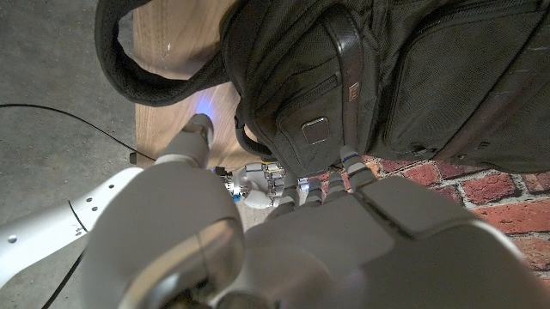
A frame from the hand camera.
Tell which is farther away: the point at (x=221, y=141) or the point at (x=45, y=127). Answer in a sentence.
Between the point at (x=221, y=141) and the point at (x=45, y=127), the object deeper in the scene is the point at (x=45, y=127).
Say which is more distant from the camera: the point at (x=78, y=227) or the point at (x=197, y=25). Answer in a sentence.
Comparing how far the point at (x=78, y=227) and the point at (x=197, y=25) are from the camera, the farther is the point at (x=78, y=227).
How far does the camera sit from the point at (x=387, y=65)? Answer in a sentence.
The point at (x=387, y=65) lies at roughly 20.9 centimeters from the camera.
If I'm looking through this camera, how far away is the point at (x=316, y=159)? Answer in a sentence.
As far as I can tell, the point at (x=316, y=159) is 32.2 centimeters from the camera.
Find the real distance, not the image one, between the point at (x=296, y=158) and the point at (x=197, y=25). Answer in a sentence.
The distance separating the point at (x=296, y=158) and the point at (x=197, y=25) is roughly 21.3 centimeters.
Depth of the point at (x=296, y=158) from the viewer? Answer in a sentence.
Along the camera's viewing axis, the point at (x=296, y=158) is 31.8 centimeters out.
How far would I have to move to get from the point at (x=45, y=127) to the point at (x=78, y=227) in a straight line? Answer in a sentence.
The estimated distance from the point at (x=78, y=227) to the point at (x=45, y=127) is 55.6 centimeters.
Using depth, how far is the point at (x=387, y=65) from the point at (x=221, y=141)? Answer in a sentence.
The point at (x=387, y=65) and the point at (x=221, y=141) sit about 37.8 centimeters from each other.
